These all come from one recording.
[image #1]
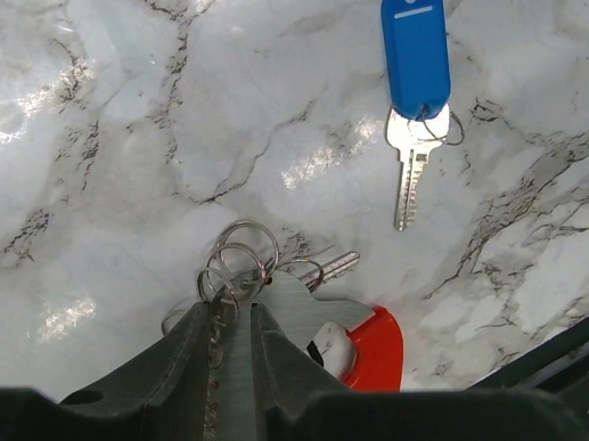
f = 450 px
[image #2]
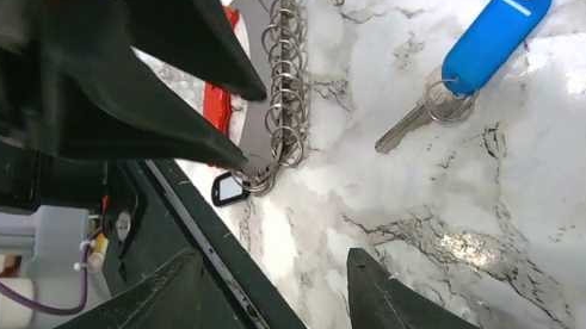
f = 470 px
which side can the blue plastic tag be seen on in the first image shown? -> right
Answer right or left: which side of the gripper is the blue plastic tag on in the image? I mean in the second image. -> right
